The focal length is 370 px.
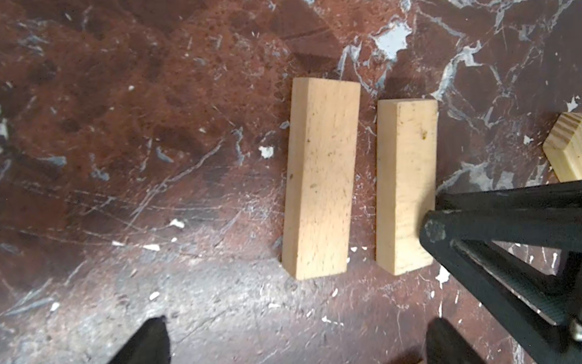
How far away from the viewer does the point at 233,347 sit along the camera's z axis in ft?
0.54

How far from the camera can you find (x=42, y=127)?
117 millimetres

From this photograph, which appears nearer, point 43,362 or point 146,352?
point 146,352

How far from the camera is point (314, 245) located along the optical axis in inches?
6.00

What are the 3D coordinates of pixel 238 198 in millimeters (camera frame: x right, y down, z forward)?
(-21, 5, 150)

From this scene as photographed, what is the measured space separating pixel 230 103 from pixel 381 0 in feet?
0.27

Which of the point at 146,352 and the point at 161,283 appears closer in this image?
the point at 146,352

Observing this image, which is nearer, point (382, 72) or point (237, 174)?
point (237, 174)

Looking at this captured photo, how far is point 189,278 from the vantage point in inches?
5.86

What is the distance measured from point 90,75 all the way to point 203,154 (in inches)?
1.77

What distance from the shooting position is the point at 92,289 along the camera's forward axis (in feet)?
0.44

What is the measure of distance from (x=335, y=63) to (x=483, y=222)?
0.286 ft

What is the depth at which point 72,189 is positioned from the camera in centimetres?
12.5

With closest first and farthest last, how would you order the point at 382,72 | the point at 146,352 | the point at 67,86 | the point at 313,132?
1. the point at 146,352
2. the point at 67,86
3. the point at 313,132
4. the point at 382,72

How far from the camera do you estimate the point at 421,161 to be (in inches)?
6.65

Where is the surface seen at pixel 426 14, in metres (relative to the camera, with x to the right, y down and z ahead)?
(0.066, -0.077, 0.171)

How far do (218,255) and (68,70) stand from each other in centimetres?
8.2

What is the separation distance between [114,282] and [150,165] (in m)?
0.04

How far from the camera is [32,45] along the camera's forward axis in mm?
111

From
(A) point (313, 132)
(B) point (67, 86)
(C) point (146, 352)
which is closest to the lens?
(C) point (146, 352)

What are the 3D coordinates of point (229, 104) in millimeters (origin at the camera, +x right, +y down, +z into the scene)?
(-23, -28, 141)

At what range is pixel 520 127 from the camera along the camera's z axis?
0.719 feet

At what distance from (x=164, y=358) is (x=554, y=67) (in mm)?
258
